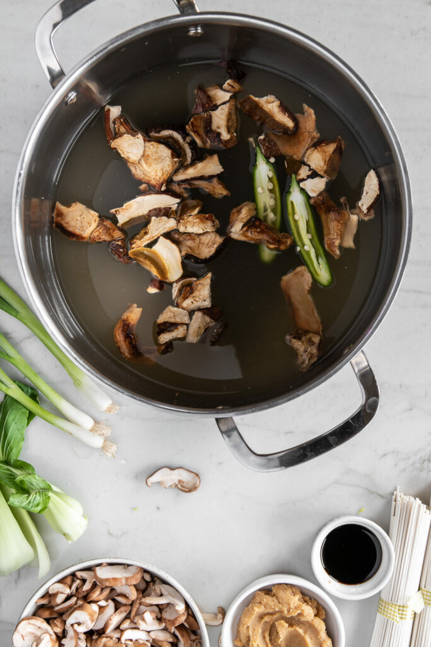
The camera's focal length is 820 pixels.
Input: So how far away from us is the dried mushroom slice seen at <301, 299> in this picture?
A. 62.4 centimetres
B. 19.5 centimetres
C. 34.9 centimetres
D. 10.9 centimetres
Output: A
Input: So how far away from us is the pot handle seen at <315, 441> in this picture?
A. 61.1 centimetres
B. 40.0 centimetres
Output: A
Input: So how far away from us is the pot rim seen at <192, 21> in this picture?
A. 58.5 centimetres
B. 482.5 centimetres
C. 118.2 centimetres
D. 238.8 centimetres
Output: A
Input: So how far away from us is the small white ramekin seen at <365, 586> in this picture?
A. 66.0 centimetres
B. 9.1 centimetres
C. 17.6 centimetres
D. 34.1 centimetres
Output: A
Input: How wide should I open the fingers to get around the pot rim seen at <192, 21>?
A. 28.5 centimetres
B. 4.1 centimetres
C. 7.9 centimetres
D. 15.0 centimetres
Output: A
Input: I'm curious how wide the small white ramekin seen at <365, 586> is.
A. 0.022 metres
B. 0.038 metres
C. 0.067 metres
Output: C
